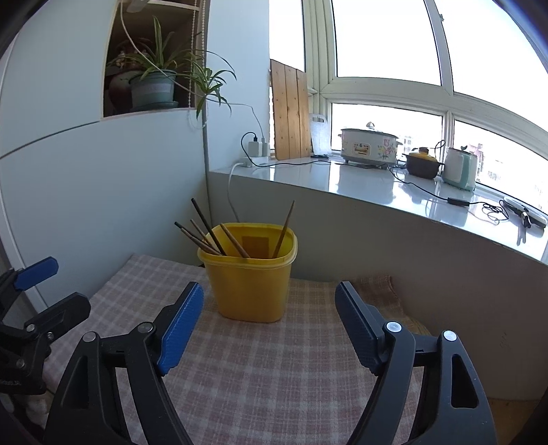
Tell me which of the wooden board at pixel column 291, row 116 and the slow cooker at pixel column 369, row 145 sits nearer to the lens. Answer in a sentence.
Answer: Of the wooden board at pixel column 291, row 116 and the slow cooker at pixel column 369, row 145, the camera is closer to the slow cooker.
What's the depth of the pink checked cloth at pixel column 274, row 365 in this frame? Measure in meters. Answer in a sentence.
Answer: The pink checked cloth at pixel column 274, row 365 appears at a camera distance of 0.255 meters.
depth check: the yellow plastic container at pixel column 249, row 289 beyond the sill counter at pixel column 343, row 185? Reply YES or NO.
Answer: NO.
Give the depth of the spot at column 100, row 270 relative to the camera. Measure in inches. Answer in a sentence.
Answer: The spot at column 100, row 270 is at a depth of 16.3 inches.
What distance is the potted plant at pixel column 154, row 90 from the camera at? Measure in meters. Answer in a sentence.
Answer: The camera is separated from the potted plant at pixel column 154, row 90 by 0.422 meters.
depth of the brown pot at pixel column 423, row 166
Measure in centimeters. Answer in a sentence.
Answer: The distance between the lens and the brown pot at pixel column 423, row 166 is 67.6 centimeters.
